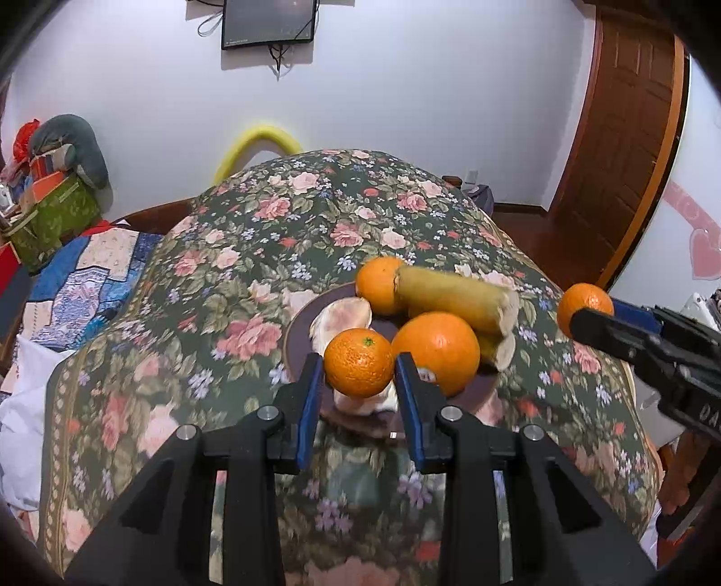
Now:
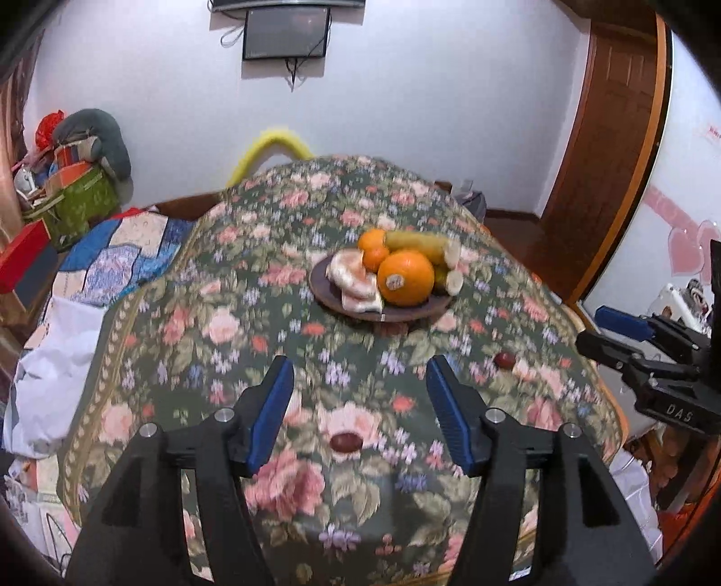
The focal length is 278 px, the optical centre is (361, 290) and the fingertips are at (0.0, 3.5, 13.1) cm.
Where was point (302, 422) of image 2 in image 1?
out of view
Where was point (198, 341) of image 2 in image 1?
[134, 458]
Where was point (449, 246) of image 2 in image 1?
[504, 303]
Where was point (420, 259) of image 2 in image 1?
[458, 327]
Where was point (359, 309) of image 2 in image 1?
[362, 412]
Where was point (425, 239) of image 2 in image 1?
[465, 289]
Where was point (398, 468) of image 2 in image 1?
out of view
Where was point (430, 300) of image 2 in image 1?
[469, 385]
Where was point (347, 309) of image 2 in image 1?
[343, 411]
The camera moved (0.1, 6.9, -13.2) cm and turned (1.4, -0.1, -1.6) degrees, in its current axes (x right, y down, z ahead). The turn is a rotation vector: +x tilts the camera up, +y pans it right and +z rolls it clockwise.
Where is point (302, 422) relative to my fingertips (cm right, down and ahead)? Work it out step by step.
Match in image 1: out of view, so can't triangulate
Estimated depth ≈ 21.7 cm
Right of the camera ≈ -5.1 cm
Down from the camera ≈ 11.3 cm
From the fingertips = (right, down, depth) - fingertips = (-5.1, 11.3, 21.7) - (0.0, 3.5, 13.1) = (-5.1, 7.8, 8.6) cm
Between the fingers? no
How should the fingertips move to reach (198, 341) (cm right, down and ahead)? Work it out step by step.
Match in image 1: (134, 458)
Lens distortion: too large to triangulate
Estimated depth ≈ 25.5 cm
Right of the camera ≈ -17.4 cm
Down from the camera ≈ 5.4 cm
From the fingertips = (right, down, depth) - fingertips = (-17.4, 5.4, 25.5) - (0.0, 3.5, 13.1) = (-17.4, 1.9, 12.4) cm
Between the fingers? no
